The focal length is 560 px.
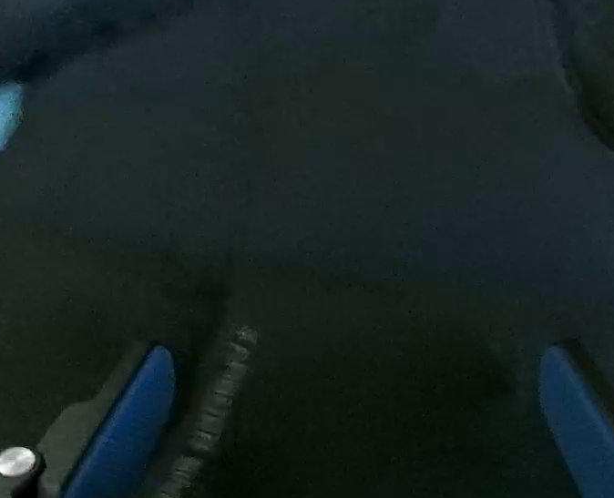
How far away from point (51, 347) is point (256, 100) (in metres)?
0.116

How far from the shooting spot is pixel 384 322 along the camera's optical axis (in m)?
0.149

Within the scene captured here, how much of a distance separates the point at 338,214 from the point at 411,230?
0.076ft

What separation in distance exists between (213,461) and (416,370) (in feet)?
0.185

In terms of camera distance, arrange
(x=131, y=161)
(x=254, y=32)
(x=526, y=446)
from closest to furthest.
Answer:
(x=526, y=446) < (x=131, y=161) < (x=254, y=32)

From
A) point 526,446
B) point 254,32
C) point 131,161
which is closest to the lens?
point 526,446

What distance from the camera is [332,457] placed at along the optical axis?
0.420 ft

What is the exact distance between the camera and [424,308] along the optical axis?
150 millimetres

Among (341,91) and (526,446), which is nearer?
(526,446)

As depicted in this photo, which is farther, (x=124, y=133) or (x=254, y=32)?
(x=254, y=32)

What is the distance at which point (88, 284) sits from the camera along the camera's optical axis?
164mm

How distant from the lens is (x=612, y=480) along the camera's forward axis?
7.3cm

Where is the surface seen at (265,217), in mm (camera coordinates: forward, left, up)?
(175, 13, 10)

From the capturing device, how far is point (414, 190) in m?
0.172

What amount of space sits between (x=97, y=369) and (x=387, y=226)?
9.5 centimetres

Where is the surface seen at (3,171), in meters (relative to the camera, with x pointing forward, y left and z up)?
(0.194, 0.119, 0.027)

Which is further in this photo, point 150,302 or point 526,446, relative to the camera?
point 150,302

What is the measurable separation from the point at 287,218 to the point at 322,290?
2.9 cm

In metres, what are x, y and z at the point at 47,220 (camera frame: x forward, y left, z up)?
(0.179, 0.090, 0.008)

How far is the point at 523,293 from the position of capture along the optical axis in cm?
15.0

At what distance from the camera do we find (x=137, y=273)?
0.166 meters

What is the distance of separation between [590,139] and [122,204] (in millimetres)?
172

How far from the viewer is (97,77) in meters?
0.223
